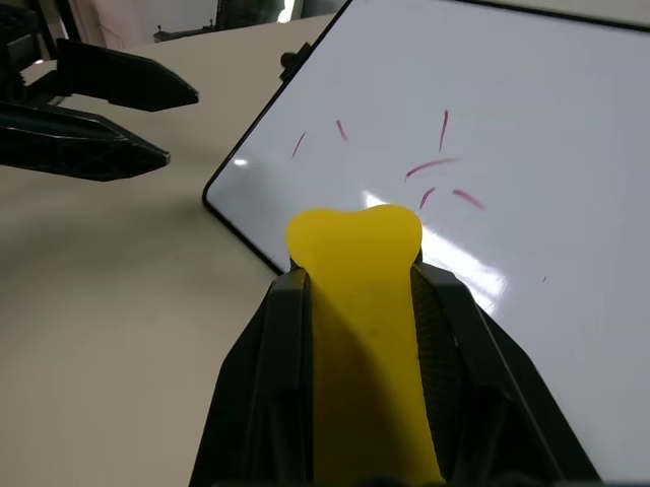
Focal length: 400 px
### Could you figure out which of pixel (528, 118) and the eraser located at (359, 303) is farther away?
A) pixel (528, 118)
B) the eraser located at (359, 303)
A)

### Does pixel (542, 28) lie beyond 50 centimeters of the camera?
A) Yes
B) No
B)

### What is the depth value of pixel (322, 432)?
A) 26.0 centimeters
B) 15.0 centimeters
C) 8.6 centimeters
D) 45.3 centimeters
C)

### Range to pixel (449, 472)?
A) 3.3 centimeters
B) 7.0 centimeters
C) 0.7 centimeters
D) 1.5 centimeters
B)

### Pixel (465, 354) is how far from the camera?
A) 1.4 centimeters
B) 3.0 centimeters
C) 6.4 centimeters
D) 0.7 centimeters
C)

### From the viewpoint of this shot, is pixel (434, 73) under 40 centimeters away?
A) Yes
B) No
A)

